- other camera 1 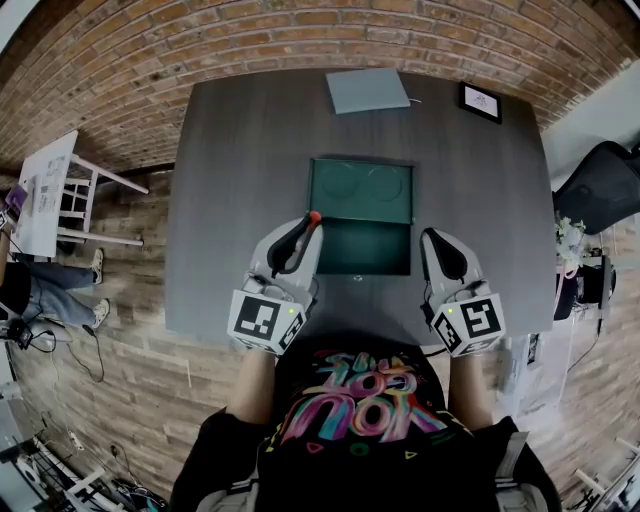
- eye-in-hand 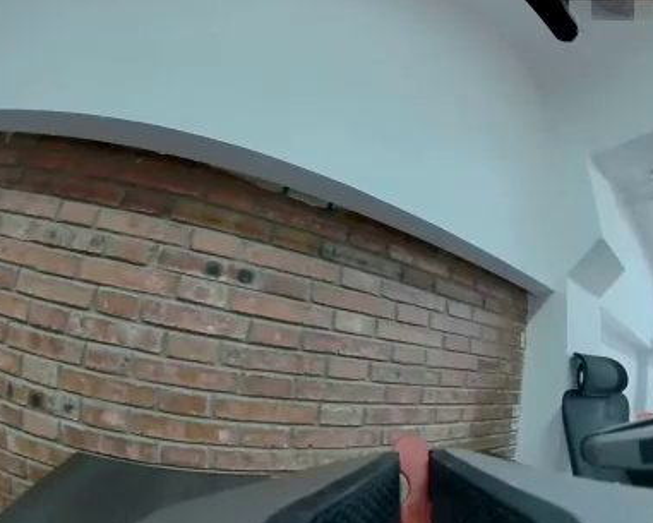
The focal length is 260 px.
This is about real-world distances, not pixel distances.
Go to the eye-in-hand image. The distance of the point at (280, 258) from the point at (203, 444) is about 44.8 centimetres.
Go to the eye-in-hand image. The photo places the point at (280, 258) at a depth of 63.6 centimetres.
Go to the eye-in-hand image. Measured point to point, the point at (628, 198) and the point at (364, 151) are 303.8 centimetres apart.
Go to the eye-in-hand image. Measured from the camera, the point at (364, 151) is 61.9 centimetres away.
